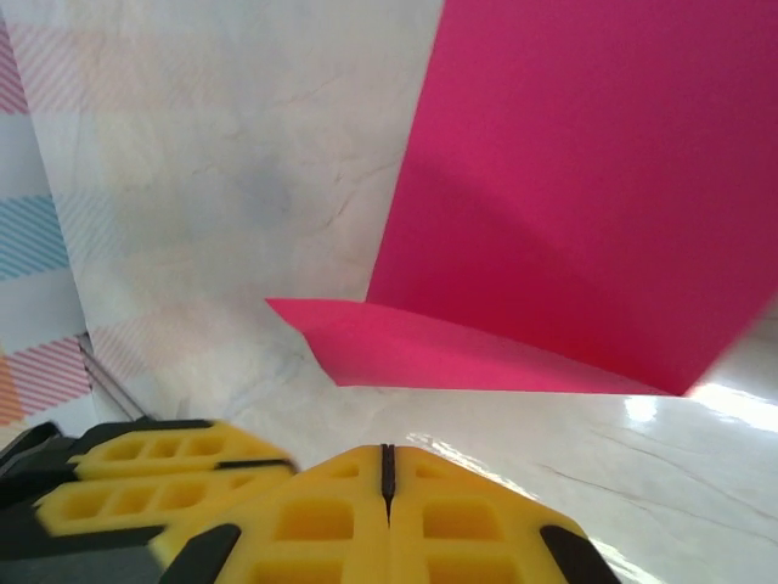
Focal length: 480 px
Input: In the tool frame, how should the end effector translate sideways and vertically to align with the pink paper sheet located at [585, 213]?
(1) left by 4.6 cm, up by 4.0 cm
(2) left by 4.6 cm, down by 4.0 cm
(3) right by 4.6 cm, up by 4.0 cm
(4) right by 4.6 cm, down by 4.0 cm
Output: 3
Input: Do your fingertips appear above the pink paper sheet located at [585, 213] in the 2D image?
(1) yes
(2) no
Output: 2
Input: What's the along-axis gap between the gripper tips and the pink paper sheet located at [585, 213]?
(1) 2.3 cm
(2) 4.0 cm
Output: 2
